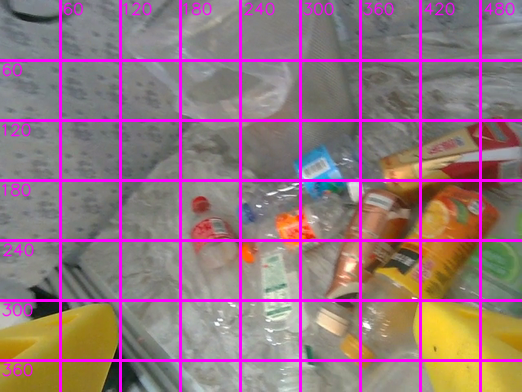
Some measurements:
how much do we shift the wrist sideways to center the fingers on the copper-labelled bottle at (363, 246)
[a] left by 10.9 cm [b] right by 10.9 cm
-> [b] right by 10.9 cm
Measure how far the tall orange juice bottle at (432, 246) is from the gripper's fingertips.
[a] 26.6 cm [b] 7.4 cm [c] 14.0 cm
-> [a] 26.6 cm
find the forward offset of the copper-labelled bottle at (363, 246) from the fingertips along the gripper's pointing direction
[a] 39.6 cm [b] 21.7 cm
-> [b] 21.7 cm
